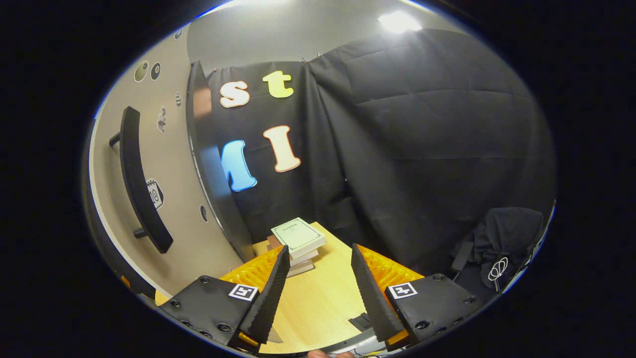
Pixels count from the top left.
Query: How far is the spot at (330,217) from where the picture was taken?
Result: About 1003 millimetres
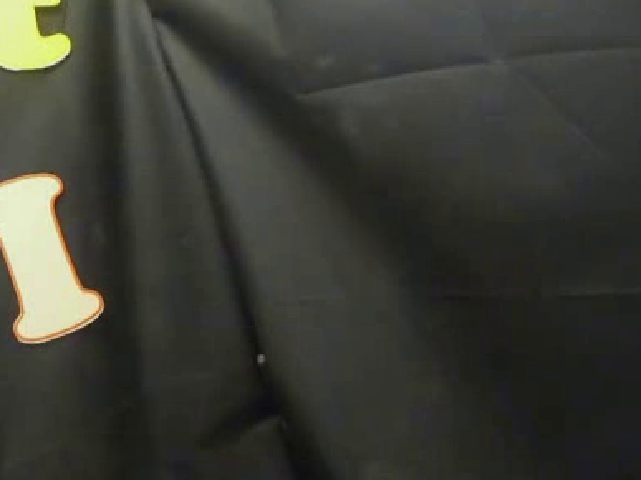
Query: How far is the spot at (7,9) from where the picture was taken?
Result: About 791 millimetres
